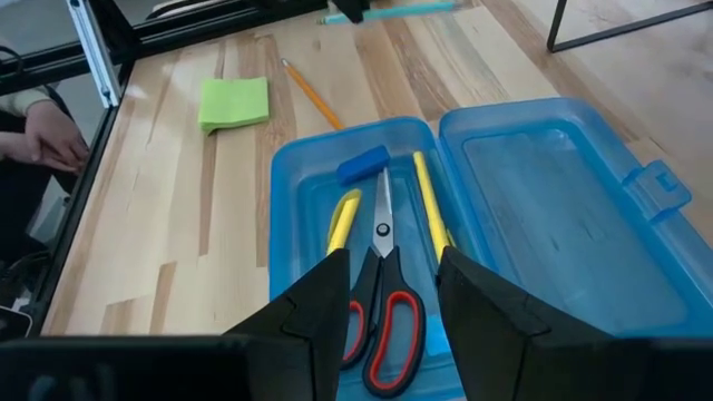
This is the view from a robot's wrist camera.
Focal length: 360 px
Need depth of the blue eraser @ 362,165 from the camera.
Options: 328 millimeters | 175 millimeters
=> 328 millimeters
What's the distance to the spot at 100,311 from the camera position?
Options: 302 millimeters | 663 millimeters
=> 302 millimeters
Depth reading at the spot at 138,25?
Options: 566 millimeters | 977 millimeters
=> 566 millimeters
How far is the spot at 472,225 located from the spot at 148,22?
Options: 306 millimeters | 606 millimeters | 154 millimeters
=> 606 millimeters
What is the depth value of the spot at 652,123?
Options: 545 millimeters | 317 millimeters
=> 317 millimeters
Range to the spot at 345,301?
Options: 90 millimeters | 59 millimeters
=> 90 millimeters
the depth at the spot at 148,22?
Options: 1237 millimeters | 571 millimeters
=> 571 millimeters
